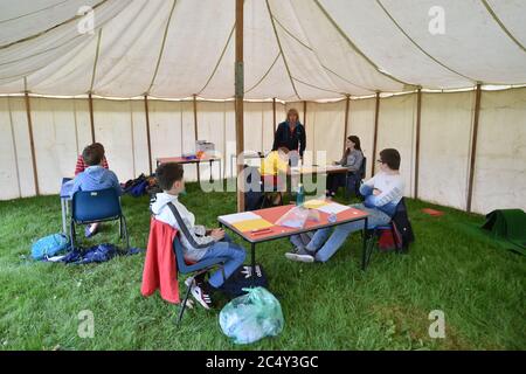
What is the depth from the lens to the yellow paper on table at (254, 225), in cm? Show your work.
Opposite edges: (233, 227), (271, 223)
Actual span across the view ≈ 29.2 cm
Apparent span = √((271 - 233)² + (227 - 223)²) = 38 px
Focal length ≈ 330 px
Depth = focal length × actual span / apparent span = 330 × 29.2 / 38 = 253.6 cm
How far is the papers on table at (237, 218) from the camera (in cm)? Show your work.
Opposite edges: (218, 216), (261, 218)
Actual span across the view ≈ 35.3 cm
Apparent span = √((261 - 218)² + (218 - 216)²) = 43 px
Depth = focal length × actual span / apparent span = 330 × 35.3 / 43 = 270.9 cm
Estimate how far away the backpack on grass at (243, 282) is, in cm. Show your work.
Opposite edges: (219, 288), (266, 274)
Actual span across the view ≈ 36.3 cm
Apparent span = √((266 - 219)² + (288 - 274)²) = 49 px
Depth = focal length × actual span / apparent span = 330 × 36.3 / 49 = 244.5 cm
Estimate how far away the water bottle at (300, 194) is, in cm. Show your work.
Opposite edges: (300, 183), (300, 206)
Actual span across the view ≈ 19.8 cm
Apparent span = 206 - 183 = 23 px
Depth = focal length × actual span / apparent span = 330 × 19.8 / 23 = 284.1 cm
